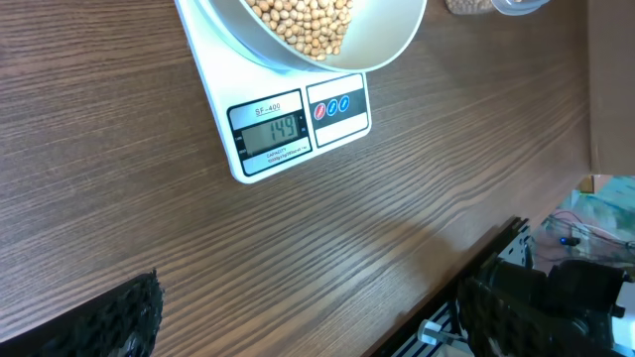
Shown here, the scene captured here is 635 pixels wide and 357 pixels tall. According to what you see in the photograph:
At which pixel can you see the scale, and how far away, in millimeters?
(297, 125), 272 millimeters

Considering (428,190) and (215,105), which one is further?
(428,190)

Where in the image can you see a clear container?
(487,5)

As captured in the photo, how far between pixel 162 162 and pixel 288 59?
11.8cm

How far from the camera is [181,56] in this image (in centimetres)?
23.2

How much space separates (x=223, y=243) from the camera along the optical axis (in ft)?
0.856

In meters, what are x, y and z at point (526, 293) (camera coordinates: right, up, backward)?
(0.266, -0.145, -0.408)

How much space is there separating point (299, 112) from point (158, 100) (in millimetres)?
107

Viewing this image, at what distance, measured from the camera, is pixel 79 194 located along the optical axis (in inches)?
8.01

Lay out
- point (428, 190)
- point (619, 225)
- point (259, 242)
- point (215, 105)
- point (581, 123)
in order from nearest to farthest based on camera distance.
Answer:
point (215, 105) → point (259, 242) → point (428, 190) → point (581, 123) → point (619, 225)

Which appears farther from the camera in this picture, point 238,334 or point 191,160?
point 238,334

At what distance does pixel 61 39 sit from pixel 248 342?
262 millimetres

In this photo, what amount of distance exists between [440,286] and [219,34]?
0.410m

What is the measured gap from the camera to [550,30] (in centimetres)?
59.0

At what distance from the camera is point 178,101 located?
9.17 inches

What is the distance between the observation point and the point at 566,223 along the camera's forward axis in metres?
2.230

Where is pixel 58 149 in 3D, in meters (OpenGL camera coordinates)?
(-0.160, 0.019, -0.196)

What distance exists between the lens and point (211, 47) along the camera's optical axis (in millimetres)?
222

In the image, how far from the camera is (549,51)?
593 mm
